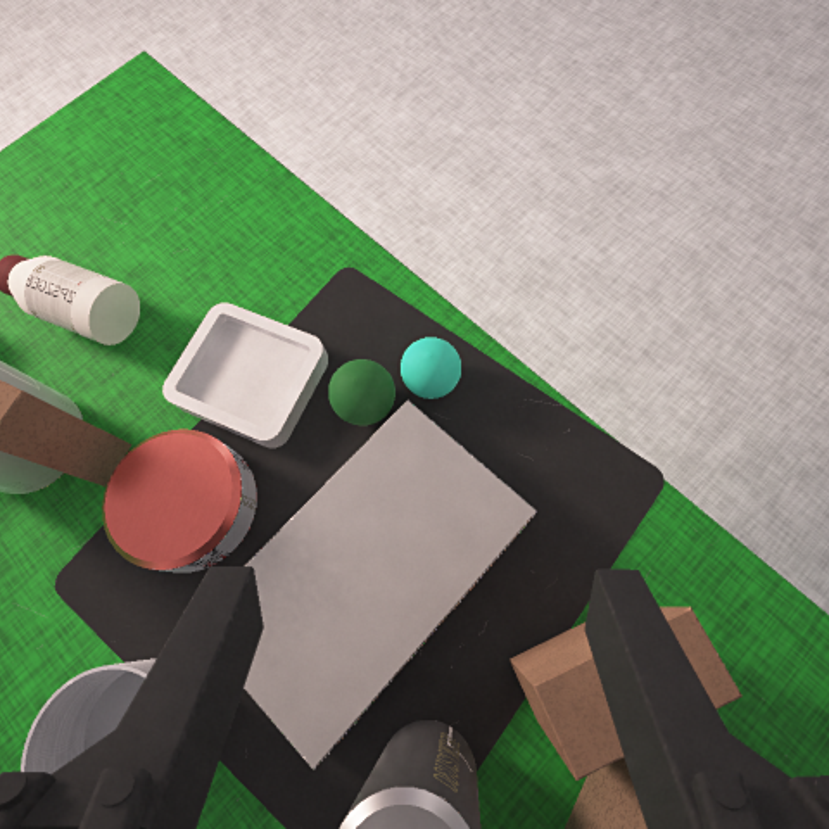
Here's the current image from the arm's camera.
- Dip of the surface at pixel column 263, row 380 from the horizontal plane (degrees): 0 deg
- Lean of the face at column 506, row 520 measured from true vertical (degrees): 90 deg
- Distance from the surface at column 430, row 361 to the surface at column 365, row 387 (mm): 43 millimeters
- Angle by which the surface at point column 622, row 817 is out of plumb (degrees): 0 deg
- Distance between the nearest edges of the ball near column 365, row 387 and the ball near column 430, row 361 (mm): 6 millimeters
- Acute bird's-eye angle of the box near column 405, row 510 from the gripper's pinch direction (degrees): 48 deg
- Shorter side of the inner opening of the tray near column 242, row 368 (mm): 63 millimeters
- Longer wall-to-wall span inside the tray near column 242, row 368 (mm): 73 millimeters
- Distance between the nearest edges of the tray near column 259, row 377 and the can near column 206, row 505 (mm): 11 millimeters
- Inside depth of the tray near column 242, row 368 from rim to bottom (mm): 10 millimeters
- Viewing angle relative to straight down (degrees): 20 deg
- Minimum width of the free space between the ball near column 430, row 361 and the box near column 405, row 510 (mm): 10 millimeters
